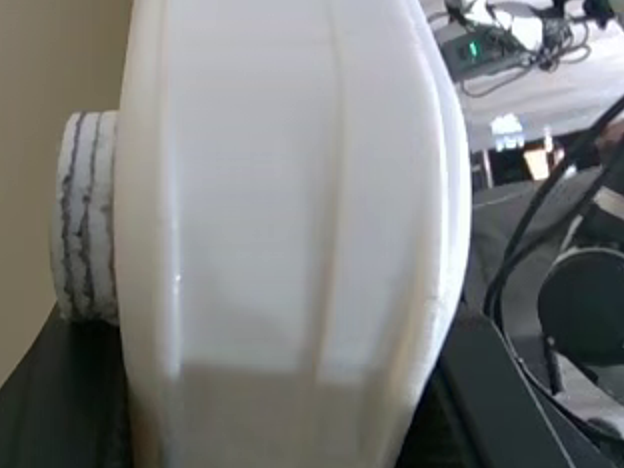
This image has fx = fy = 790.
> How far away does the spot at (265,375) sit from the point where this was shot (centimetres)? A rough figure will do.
6
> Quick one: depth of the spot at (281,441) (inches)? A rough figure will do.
3
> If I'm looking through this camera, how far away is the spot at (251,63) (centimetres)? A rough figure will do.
6
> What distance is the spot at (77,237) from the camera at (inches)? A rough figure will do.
3
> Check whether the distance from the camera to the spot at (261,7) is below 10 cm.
Yes.
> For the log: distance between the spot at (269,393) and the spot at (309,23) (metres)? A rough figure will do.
0.03
